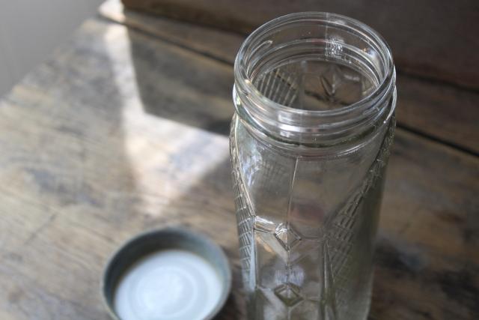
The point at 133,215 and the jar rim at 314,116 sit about 20 cm from each other.
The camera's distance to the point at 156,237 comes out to 55 cm.
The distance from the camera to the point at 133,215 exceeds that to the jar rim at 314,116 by 17 cm.
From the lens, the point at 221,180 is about 59 cm away.
